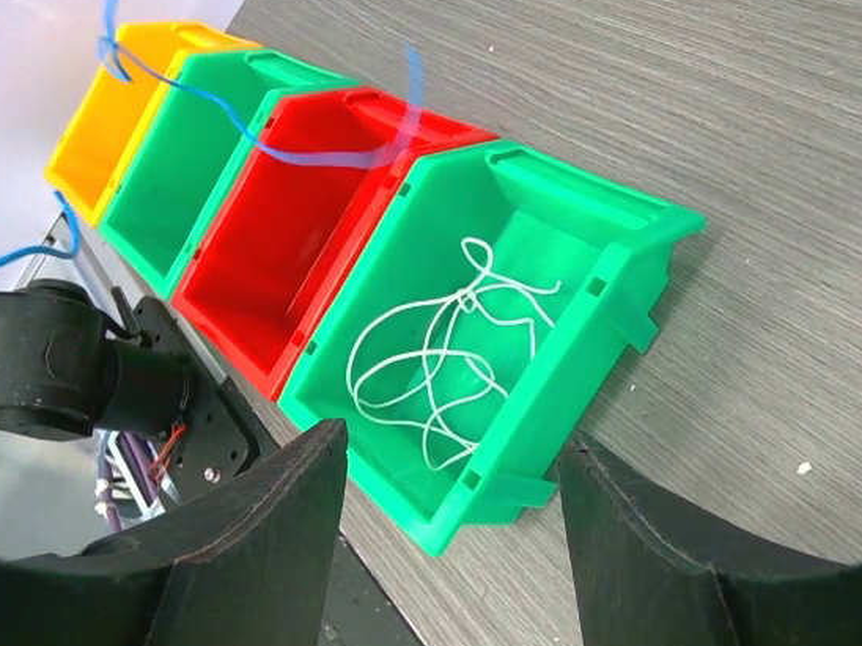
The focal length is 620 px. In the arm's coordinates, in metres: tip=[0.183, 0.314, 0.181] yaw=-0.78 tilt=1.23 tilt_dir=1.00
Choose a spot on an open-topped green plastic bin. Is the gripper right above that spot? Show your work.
Open-topped green plastic bin: at (556, 222)
Going straight down, the gripper lands at: (635, 497)
Error right in the image ~ -0.025 m
Error up in the image ~ 0.141 m
Image right, in the arm's axes = (cos(yaw), sin(yaw)) = (cos(-0.78), sin(-0.78)) = (0.711, -0.703)
Image up, in the arm's axes = (-sin(yaw), cos(yaw)) = (0.703, 0.711)
Move = error right * image right + error up * image up = -0.025 * (0.711, -0.703) + 0.141 * (0.703, 0.711) = (0.081, 0.118) m
Target = tip + move = (0.183, 0.314) + (0.081, 0.118) = (0.264, 0.432) m
Length of the move = sqrt(0.081**2 + 0.118**2) = 0.143 m
Lined up (within 0.02 m)? 0.143 >= 0.02, so no
